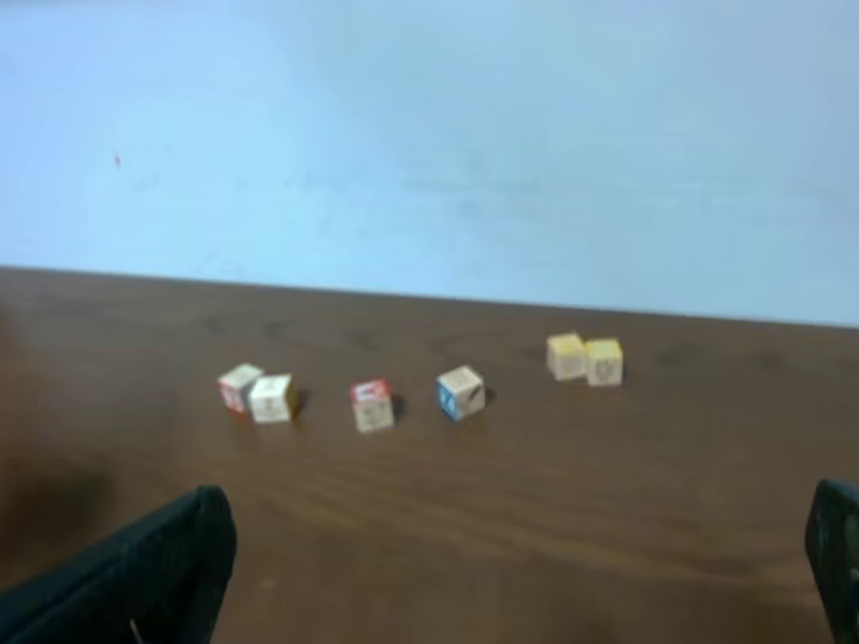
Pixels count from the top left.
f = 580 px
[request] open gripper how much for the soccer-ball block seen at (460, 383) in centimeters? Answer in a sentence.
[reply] To grasp the soccer-ball block seen at (460, 383), the gripper must open about 4 cm.
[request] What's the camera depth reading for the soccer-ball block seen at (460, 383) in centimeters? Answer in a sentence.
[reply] From the viewpoint of this photo, the soccer-ball block seen at (460, 383) is 49 cm away.
